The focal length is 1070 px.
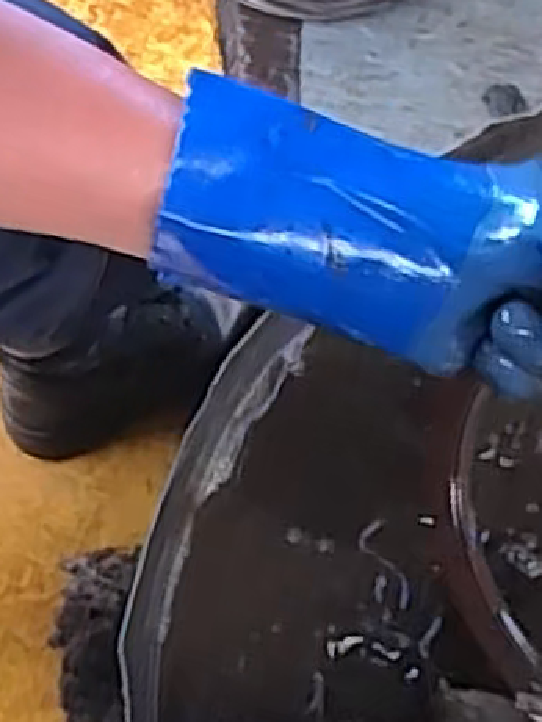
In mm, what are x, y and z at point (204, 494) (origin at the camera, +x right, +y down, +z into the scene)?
(-31, 61, 505)

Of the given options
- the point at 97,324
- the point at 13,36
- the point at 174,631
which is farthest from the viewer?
the point at 97,324

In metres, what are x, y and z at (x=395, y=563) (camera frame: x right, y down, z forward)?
(0.056, 0.091, 0.507)

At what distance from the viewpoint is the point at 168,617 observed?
49.4 centimetres

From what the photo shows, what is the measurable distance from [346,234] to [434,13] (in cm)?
65.4

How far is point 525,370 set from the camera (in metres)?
0.404

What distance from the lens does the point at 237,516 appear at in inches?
20.03

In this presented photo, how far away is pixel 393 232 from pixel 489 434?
0.181m

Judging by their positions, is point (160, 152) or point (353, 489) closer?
point (160, 152)

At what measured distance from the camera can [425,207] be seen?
0.376 meters

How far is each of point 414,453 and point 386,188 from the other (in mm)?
182

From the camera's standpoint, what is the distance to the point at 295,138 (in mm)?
373

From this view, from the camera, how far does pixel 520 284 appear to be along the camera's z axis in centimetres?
38.1

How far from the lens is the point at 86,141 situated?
14.55 inches

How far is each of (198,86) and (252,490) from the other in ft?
0.698

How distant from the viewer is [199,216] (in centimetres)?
37.1

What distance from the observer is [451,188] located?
38.4 cm

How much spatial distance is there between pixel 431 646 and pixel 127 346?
0.361 metres

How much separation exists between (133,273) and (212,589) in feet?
0.796

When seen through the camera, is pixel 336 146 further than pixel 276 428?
No

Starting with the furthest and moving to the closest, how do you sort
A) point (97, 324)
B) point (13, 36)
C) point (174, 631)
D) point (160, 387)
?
point (160, 387) > point (97, 324) > point (174, 631) > point (13, 36)

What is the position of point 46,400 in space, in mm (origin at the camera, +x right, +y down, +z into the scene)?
(-165, 28, 783)

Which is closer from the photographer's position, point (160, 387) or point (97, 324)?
point (97, 324)
